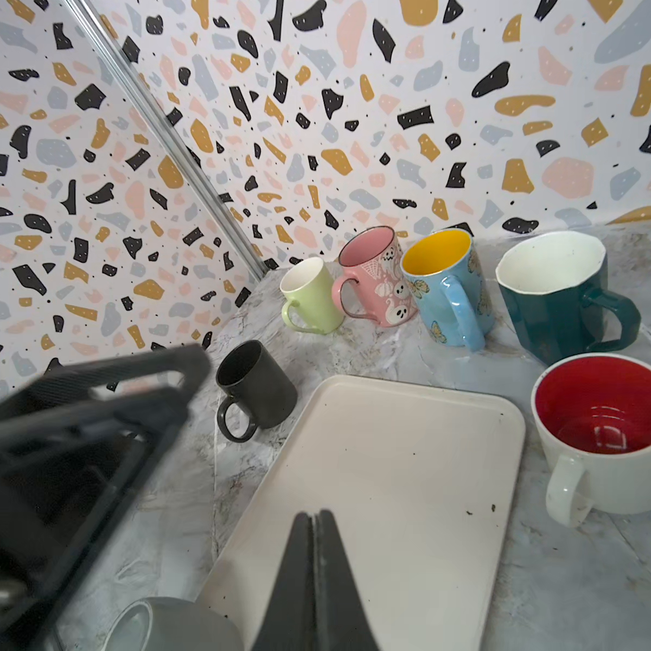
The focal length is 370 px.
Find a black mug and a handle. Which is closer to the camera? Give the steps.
Black mug: pixel (254, 383), depth: about 49.1 cm
Handle: pixel (569, 507), depth: about 24.6 cm
Compare the depths: 24.6 < 49.1
Answer: handle
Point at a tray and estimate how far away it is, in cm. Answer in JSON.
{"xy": [399, 455], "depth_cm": 39.6}
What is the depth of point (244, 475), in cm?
49.7
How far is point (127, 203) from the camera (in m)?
0.78
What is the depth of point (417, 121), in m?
0.55
